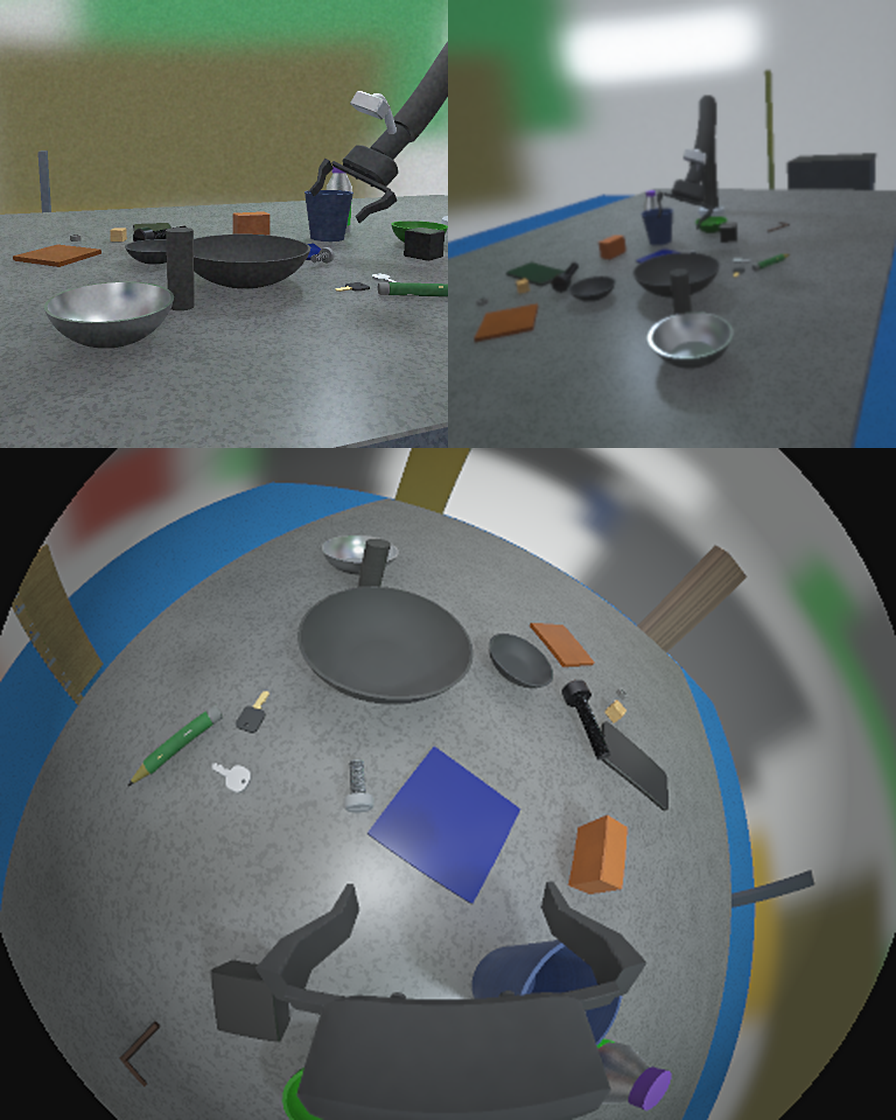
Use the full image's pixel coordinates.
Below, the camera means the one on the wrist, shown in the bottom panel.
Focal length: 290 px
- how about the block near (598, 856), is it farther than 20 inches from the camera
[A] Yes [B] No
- B
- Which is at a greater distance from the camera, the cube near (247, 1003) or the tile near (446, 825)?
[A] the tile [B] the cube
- A
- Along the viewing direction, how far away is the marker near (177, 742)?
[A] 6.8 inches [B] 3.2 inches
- A
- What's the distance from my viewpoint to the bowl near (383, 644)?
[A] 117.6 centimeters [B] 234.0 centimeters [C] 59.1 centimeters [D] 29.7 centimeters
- D
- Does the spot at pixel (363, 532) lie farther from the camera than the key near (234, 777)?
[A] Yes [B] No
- A
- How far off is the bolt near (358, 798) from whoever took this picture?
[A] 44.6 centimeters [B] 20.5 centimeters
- B
